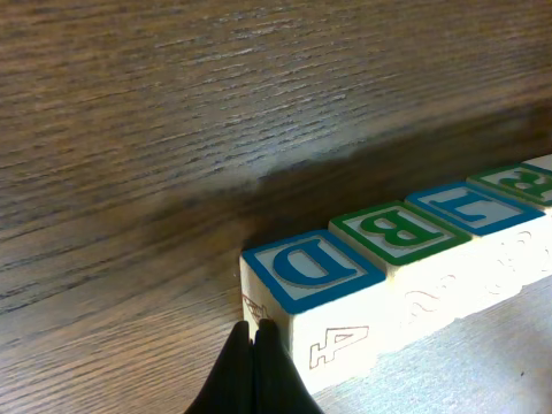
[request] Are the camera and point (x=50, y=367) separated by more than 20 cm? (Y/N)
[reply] N.
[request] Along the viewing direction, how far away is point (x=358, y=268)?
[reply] Approximately 9.8 cm.
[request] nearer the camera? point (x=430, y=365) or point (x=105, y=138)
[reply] Point (x=105, y=138).
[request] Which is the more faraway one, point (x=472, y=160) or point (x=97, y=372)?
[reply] Point (x=472, y=160).
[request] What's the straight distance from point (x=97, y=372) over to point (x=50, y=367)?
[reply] Approximately 1.2 cm.
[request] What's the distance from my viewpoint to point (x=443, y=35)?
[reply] Approximately 11.1 cm.
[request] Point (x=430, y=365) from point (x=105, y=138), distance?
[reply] Approximately 18.2 cm.
